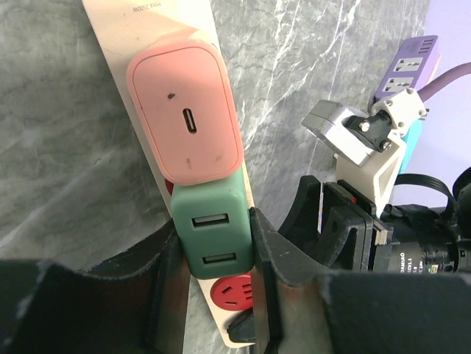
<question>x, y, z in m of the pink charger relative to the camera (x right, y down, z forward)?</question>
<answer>-0.017, -0.020, 0.099</answer>
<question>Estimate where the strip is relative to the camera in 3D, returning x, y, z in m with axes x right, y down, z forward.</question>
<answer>-0.047, -0.059, 0.115</answer>
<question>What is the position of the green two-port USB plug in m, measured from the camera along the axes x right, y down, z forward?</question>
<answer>-0.007, 0.021, 0.110</answer>
